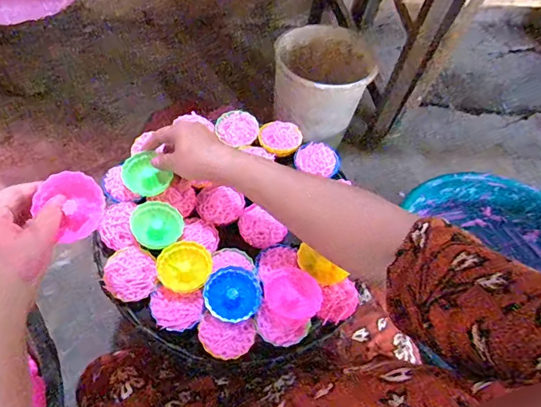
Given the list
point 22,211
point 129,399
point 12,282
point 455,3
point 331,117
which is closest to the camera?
point 12,282

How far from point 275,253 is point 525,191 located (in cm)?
66.2

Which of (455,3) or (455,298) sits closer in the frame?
(455,298)

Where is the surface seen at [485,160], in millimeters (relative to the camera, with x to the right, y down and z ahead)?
(550, -108, 1123)

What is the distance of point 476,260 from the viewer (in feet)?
1.040

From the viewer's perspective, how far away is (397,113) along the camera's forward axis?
3.599 feet

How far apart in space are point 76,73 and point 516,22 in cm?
140.8

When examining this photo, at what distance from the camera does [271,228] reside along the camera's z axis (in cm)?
51.5

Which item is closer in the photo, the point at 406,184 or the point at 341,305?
the point at 341,305

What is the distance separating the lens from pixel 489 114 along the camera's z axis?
1.305 m

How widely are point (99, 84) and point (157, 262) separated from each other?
92.2 cm

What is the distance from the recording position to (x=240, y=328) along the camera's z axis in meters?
0.435

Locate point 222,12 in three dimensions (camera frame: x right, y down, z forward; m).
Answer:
(-0.147, -0.577, 1.251)

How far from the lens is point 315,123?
1.022 meters

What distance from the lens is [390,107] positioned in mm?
1072

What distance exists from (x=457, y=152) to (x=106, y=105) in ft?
3.222

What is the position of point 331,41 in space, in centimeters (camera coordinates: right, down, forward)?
(13.9, -37.7, 99.0)

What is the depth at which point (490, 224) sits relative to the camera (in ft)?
3.126

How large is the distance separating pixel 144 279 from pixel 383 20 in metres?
1.183

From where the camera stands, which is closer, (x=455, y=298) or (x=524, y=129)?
(x=455, y=298)

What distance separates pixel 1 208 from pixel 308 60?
0.855 m

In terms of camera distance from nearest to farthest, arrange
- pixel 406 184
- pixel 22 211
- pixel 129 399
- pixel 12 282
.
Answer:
pixel 12 282 → pixel 22 211 → pixel 129 399 → pixel 406 184

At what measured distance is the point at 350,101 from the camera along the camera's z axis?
973 millimetres
